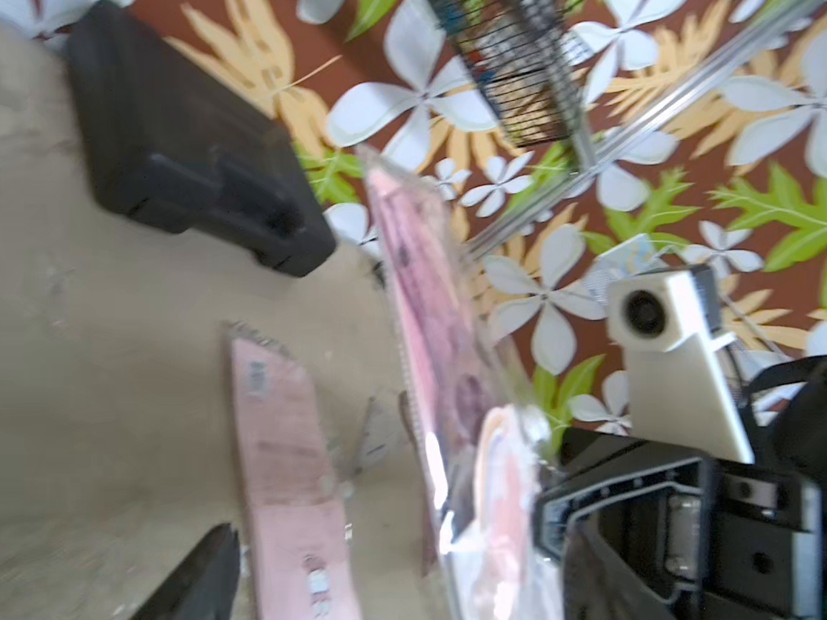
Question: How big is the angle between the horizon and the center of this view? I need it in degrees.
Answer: ~17°.

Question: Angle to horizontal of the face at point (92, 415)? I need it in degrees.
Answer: ~0°.

